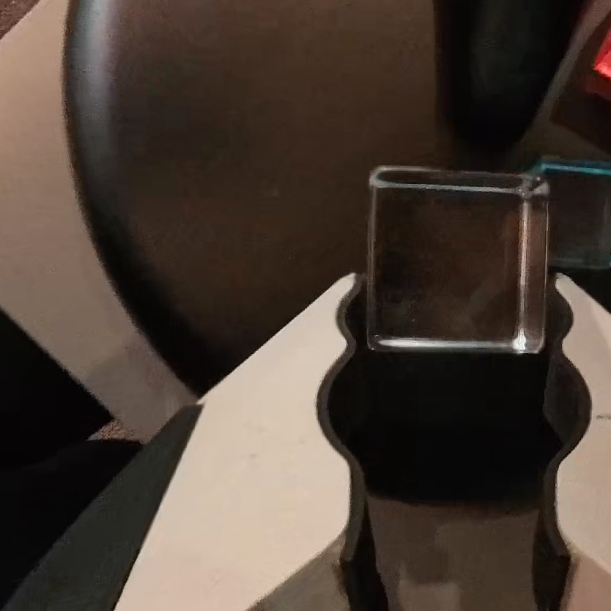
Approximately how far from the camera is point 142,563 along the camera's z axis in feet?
0.247

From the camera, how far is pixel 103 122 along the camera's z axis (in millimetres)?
184

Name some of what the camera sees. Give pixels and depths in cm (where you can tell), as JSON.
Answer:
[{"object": "clear cube", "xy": [455, 259]}, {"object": "teal-edged cube", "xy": [599, 214], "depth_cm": 13.7}]

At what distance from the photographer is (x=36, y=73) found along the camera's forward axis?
21.9cm

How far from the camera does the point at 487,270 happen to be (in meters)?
0.121

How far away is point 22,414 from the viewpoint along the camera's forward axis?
276mm

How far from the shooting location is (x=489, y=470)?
0.545 feet

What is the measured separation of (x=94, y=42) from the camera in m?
0.184

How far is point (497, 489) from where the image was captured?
0.168 meters
